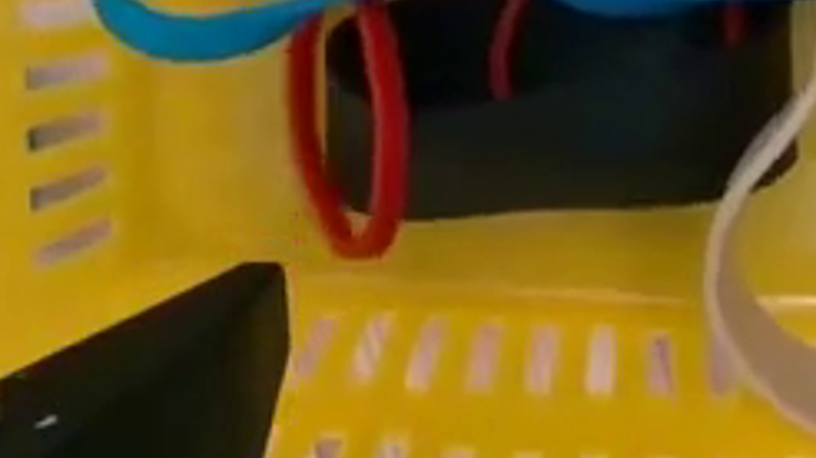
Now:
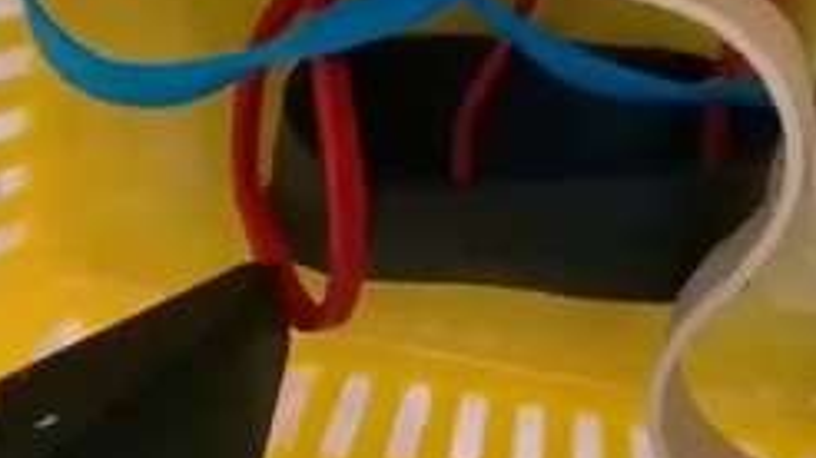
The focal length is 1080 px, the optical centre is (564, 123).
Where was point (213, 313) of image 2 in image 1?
on the gripper
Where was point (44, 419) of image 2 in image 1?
on the gripper
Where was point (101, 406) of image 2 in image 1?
on the gripper
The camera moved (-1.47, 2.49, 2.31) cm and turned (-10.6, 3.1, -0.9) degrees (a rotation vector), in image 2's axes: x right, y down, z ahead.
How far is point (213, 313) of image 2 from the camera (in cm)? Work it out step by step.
Match in image 1: it moves with the camera, so can't triangulate
Estimated depth ~ 9.1 cm
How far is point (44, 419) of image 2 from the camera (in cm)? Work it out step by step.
Match in image 1: it moves with the camera, so can't triangulate
Estimated depth ~ 7.0 cm
